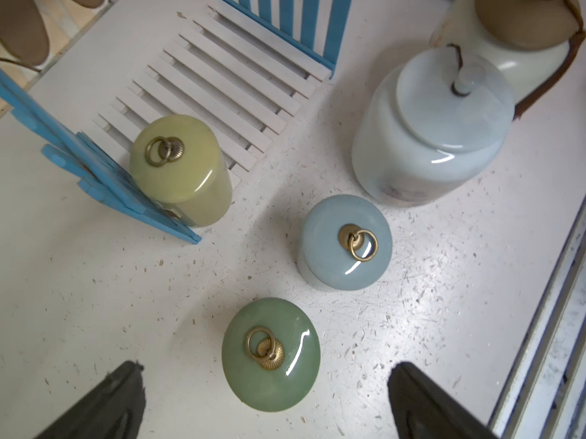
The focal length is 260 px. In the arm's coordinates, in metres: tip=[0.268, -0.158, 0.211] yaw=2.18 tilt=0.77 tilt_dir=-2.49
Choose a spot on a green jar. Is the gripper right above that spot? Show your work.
Green jar: pixel (270, 371)
Spot straight below the gripper: (274, 342)
Offset right in the picture ≈ -0.004 m
Offset up in the picture ≈ -0.019 m
Picture right, in the arm's axes = (cos(yaw), sin(yaw)) = (cos(2.18), sin(2.18)) = (-0.572, 0.820)
Picture up, in the arm's axes = (-sin(yaw), cos(yaw)) = (-0.820, -0.572)
Move = offset right × picture right + offset up × picture up = -0.004 × (-0.572, 0.820) + (-0.019) × (-0.820, -0.572) = (0.018, 0.008) m
Target = tip + move = (0.268, -0.158) + (0.018, 0.008) = (0.286, -0.150) m
Distance to move = √(0.018² + 0.008²) = 0.01970 m
Lined up (within 0.02 m)? 0.01970 < 0.02, so yes
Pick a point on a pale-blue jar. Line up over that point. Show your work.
Pale-blue jar: pixel (344, 259)
Spot straight below the gripper: (274, 342)
Offset right in the picture ≈ 0.058 m
Offset up in the picture ≈ 0.059 m
Picture right, in the arm's axes = (cos(yaw), sin(yaw)) = (cos(2.18), sin(2.18)) = (-0.572, 0.820)
Picture up, in the arm's axes = (-sin(yaw), cos(yaw)) = (-0.820, -0.572)
Move = offset right × picture right + offset up × picture up = 0.058 × (-0.572, 0.820) + 0.059 × (-0.820, -0.572) = (-0.082, 0.014) m
Target = tip + move = (0.268, -0.158) + (-0.082, 0.014) = (0.186, -0.144) m
Distance to move = √((-0.082)² + 0.014²) = 0.083 m
Lined up already (within 0.02 m)? 0.083 ≥ 0.02, so no
